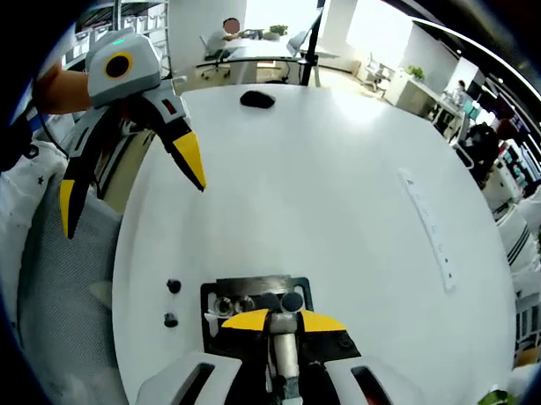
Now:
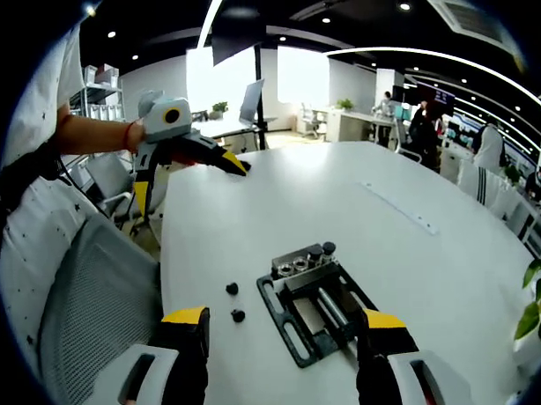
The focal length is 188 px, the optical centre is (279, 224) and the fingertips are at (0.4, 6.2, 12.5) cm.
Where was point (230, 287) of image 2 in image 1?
[172, 284]
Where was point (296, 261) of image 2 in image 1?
[242, 298]
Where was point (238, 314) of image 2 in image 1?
[170, 322]
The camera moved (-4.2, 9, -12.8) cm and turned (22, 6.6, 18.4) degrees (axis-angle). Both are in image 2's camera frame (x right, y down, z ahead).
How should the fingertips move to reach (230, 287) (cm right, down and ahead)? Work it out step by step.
Same point in image 1: (172, 284)
Lens distortion: too large to triangulate
Depth by eye ~ 26.0 cm
Right of the camera ~ -7.2 cm
Down from the camera ~ 9.4 cm
Offset = (right, down, depth) - fingertips = (-7.2, 9.4, 26.0) - (0.4, 6.2, 12.5) = (-7.6, 3.2, 13.5) cm
Is that point where the fingertips would close? no
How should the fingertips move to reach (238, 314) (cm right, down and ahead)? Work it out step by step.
Same point in image 1: (170, 322)
Lens distortion: too large to triangulate
Depth by eye ~ 22.6 cm
Right of the camera ~ -5.4 cm
Down from the camera ~ 12.1 cm
Offset = (right, down, depth) - fingertips = (-5.4, 12.1, 22.6) - (0.4, 6.2, 12.5) = (-5.8, 5.9, 10.1) cm
Is that point where the fingertips would close? no
